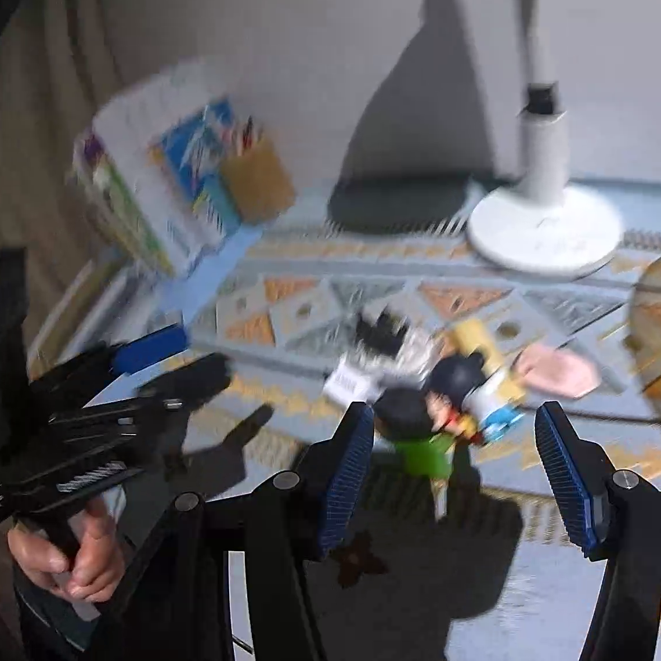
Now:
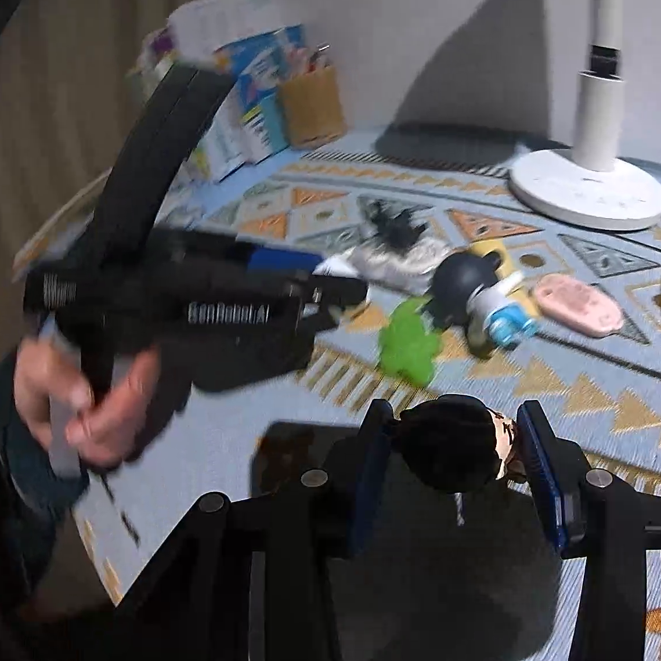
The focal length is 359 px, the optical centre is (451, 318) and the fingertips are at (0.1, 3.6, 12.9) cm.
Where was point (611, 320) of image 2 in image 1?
[588, 382]
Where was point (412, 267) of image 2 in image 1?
[406, 368]
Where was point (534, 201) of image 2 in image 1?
[496, 258]
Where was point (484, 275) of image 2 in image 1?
[473, 374]
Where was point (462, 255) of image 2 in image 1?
[452, 359]
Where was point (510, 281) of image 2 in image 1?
[496, 378]
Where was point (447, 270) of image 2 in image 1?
[440, 373]
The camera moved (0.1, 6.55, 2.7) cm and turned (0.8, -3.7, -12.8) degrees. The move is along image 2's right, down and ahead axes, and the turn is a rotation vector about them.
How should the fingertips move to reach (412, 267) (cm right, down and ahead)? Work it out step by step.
Match in image 1: (406, 368)
Lens distortion: small
Corrected for the turn = (406, 368) rotated by (-0.8, 3.7, 12.8) degrees = (419, 364)
Disparity in y = 364 - 267 = 97 px
Pixels from centre = 364 - 318 = 46 px
Depth = (focal length * move down - pixels from centre * move ahead) / disparity = (359 * 6.55 - 46 * 2.7) / 97 = (2351.45 - 124.2) / 97 = 2227.25 / 97 = 23.0 cm
Right of the camera = (x - centre x) * depth / focal length = (412 - 451) * 23.0 / 359 = -2.5 cm
Down from the camera = (y - centre y) * depth / focal length = (267 - 318) * 23.0 / 359 = -3.3 cm
Offset = (right, down, depth) - fingertips = (-2.5, -3.3, 23.0) - (0.1, 3.6, 12.9) = (-2.6, -6.9, 10.1) cm
If I closed now, would that point be between the fingertips? no
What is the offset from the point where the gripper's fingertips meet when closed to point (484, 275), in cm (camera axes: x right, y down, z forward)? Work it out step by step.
Match in image 1: (473, 374)
Lens distortion: small
Corrected for the turn = (473, 374) rotated by (-0.8, 3.7, 12.8) degrees = (483, 385)
Disparity in y = 385 - 275 = 110 px
Pixels from centre = 385 - 318 = 67 px
Depth = (focal length * move down - pixels from centre * move ahead) / disparity = (359 * 6.55 - 67 * 2.7) / 110 = (2351.45 - 180.9) / 110 = 2170.55 / 110 = 19.7 cm
Right of the camera = (x - centre x) * depth / focal length = (484 - 451) * 19.7 / 359 = 1.8 cm
Down from the camera = (y - centre y) * depth / focal length = (275 - 318) * 19.7 / 359 = -2.4 cm
Offset = (right, down, depth) - fingertips = (1.8, -2.4, 19.7) - (0.1, 3.6, 12.9) = (1.7, -6.0, 6.8) cm
If I closed now, would that point be between the fingertips? no
